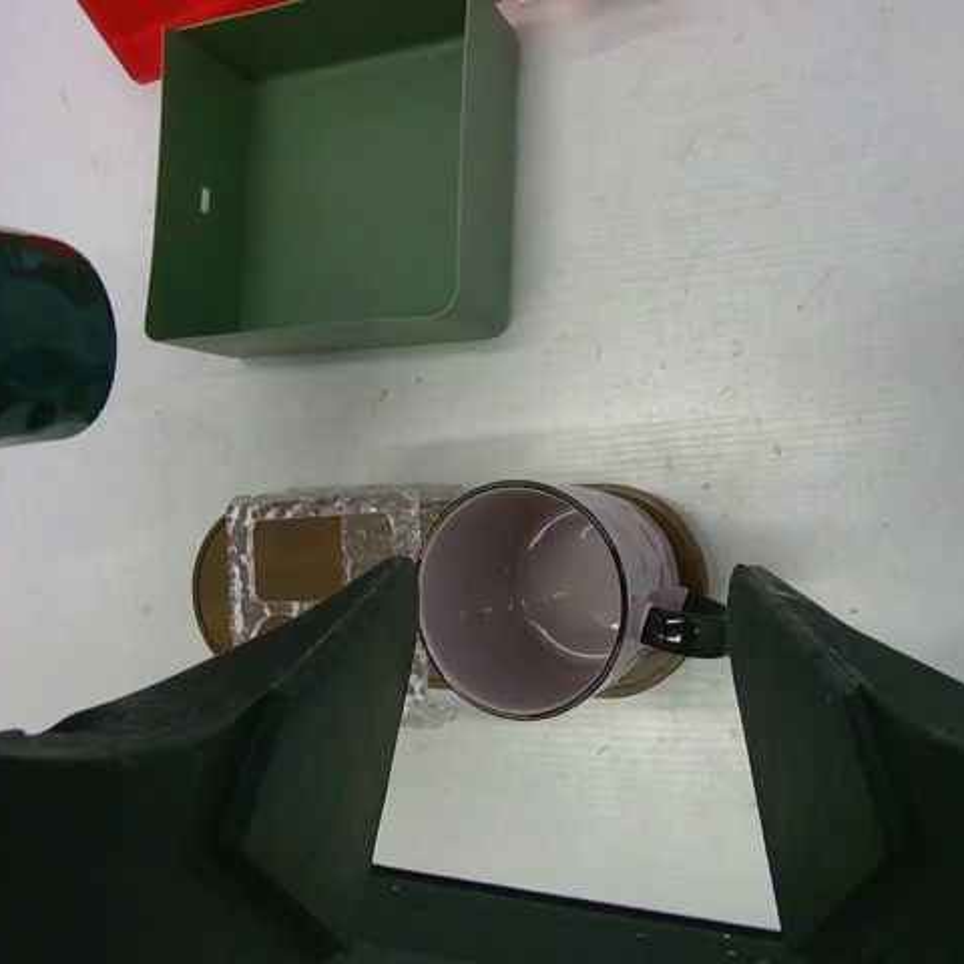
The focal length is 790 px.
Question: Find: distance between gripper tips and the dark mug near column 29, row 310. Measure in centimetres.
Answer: 24.9

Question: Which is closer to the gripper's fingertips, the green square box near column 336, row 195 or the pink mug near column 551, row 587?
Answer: pink mug

